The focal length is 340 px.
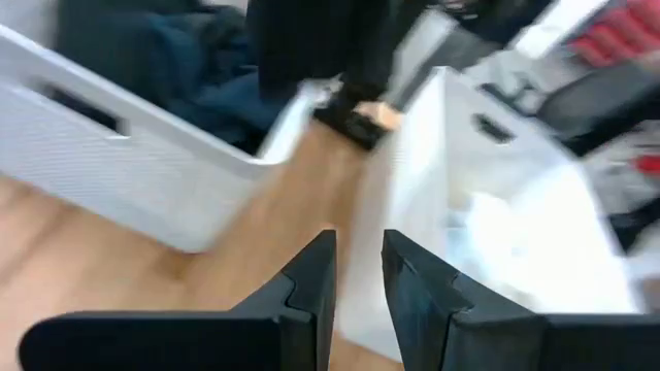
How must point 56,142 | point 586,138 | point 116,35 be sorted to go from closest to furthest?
1. point 56,142
2. point 116,35
3. point 586,138

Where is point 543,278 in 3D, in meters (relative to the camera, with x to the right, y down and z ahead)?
(0.320, 0.137, 0.500)

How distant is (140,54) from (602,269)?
614 millimetres

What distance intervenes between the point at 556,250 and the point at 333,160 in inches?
15.10

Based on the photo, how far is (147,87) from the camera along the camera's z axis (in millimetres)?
348

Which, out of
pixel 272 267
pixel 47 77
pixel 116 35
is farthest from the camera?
pixel 272 267

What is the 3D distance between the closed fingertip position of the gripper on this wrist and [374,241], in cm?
32.1

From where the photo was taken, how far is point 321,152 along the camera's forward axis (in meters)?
0.596

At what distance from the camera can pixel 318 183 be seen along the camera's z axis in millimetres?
552

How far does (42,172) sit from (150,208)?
11.1cm

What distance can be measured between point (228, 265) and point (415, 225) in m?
0.228

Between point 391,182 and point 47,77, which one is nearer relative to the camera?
point 47,77

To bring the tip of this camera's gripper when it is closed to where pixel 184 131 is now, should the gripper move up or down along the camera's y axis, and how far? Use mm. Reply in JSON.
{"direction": "up", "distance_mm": 58}

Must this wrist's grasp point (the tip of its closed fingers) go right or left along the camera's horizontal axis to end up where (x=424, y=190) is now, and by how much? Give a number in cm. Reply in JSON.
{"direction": "right", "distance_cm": 8.8}

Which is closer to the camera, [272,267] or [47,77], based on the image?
[47,77]

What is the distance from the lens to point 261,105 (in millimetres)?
381

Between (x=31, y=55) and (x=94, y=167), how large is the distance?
11.3 cm

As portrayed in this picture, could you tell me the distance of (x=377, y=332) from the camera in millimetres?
396

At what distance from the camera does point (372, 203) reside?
50.0cm

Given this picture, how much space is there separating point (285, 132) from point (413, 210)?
6.78 inches

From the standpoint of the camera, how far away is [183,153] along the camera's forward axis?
0.243 meters

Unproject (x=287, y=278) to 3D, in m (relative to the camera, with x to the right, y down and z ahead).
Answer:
(-0.010, 0.019, 0.071)

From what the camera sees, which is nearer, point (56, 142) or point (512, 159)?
point (56, 142)

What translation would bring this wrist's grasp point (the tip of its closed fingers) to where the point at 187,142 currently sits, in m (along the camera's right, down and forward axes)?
(-0.112, -0.051, 0.124)

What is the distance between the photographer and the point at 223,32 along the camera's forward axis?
1.237ft

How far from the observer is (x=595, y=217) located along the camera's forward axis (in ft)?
1.590

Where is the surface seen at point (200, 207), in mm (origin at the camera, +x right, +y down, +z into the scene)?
(-118, 17, 299)
